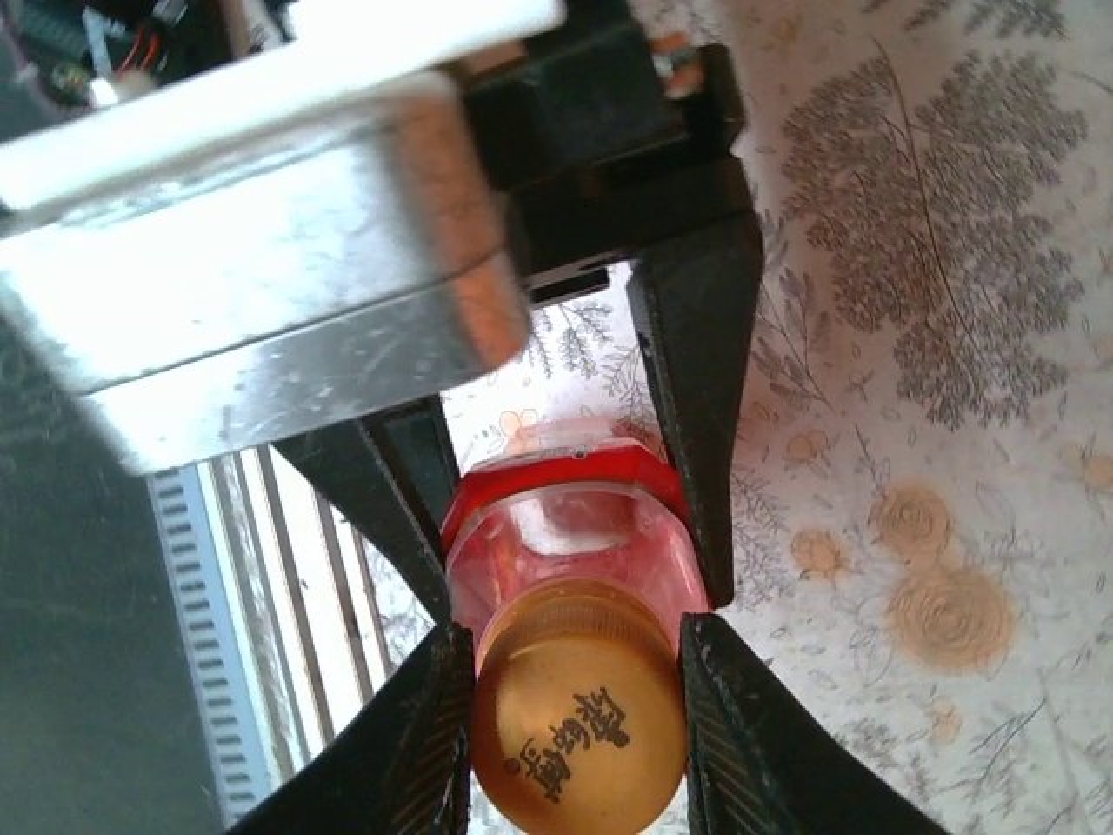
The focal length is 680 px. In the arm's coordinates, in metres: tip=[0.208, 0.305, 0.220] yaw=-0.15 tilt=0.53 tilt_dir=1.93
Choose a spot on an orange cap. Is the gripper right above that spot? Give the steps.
Orange cap: pixel (578, 714)
Going straight down, the gripper lands at: (573, 650)
Error right in the image ≈ 0.003 m
Error up in the image ≈ -0.006 m
Image right, in the arm's axes = (cos(yaw), sin(yaw)) = (cos(-0.15), sin(-0.15)) = (0.989, -0.149)
Image up, in the arm's axes = (-sin(yaw), cos(yaw)) = (0.149, 0.989)
Move = error right × image right + error up × image up = 0.003 × (0.989, -0.149) + (-0.006) × (0.149, 0.989) = (0.002, -0.006) m
New position = tip + move = (0.208, 0.305) + (0.002, -0.006) = (0.210, 0.299) m
Length of the move = √(0.002² + (-0.006)²) = 0.006 m
Lined up (within 0.02 m)? 0.006 < 0.02, so yes
